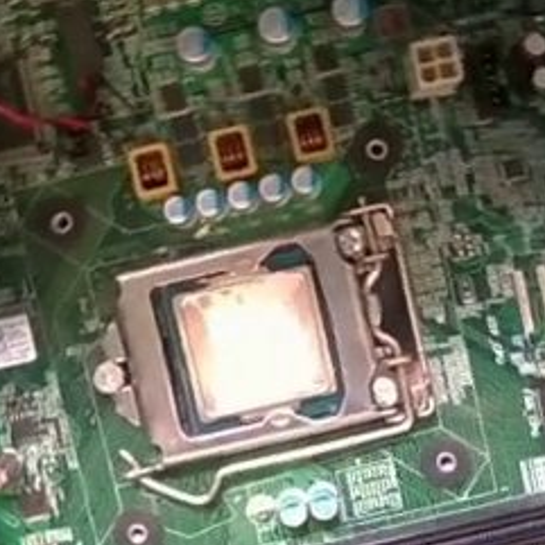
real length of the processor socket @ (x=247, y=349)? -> approx. 7.2 centimetres
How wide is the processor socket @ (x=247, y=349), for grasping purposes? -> approx. 5.1 centimetres
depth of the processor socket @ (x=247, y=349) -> approx. 20.5 centimetres
